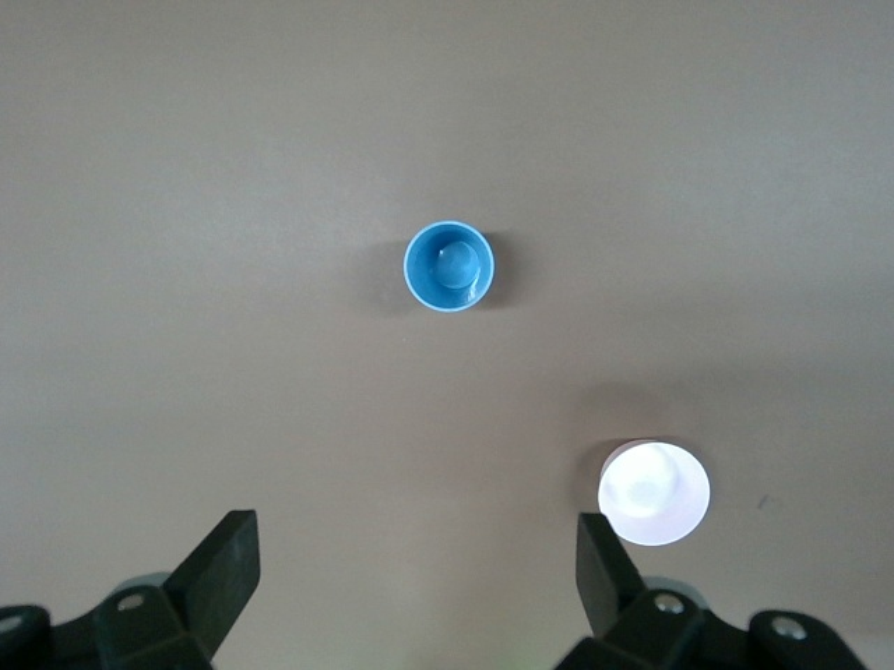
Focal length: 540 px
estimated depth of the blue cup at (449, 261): 0.592 m
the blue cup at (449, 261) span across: 0.090 m
